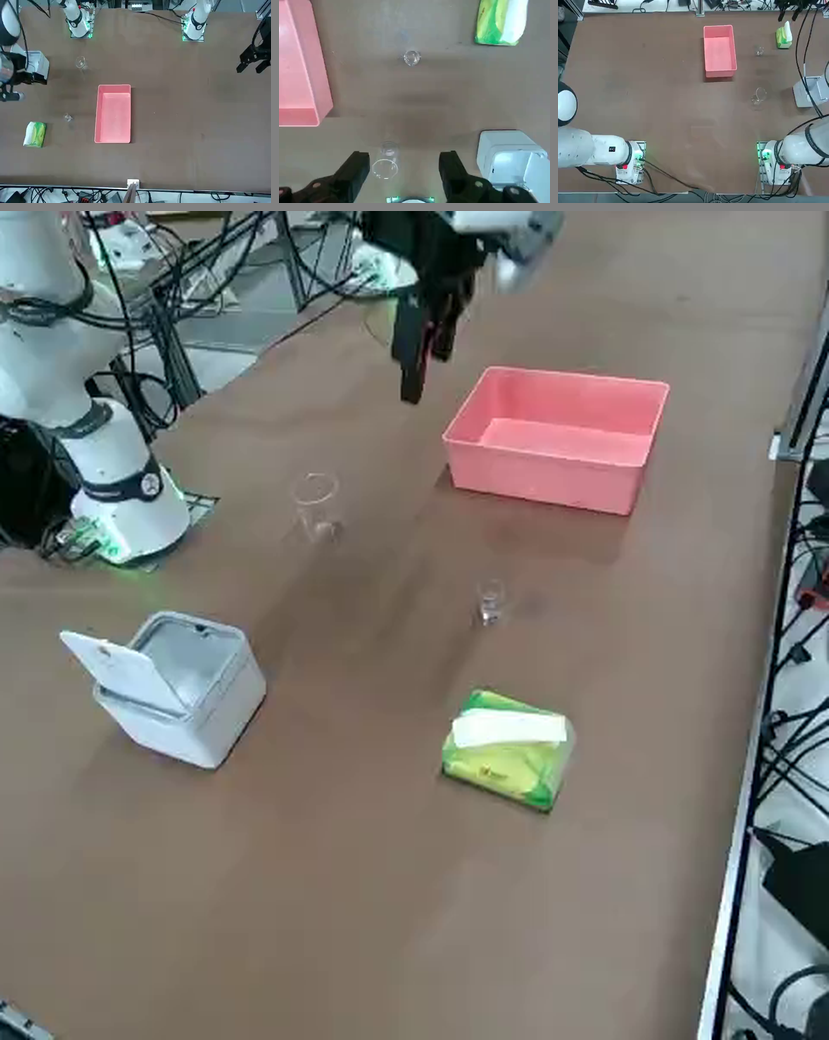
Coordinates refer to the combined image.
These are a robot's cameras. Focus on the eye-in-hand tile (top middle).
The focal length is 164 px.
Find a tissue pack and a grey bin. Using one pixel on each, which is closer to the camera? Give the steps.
Tissue pack: at (501, 20), depth: about 36.4 cm
Grey bin: at (507, 157), depth: about 52.7 cm
Depths: 36.4 < 52.7
Answer: tissue pack
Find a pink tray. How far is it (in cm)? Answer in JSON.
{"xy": [298, 64], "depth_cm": 47.1}
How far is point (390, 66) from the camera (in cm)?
47.4
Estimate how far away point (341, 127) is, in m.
0.553
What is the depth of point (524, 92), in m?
0.498
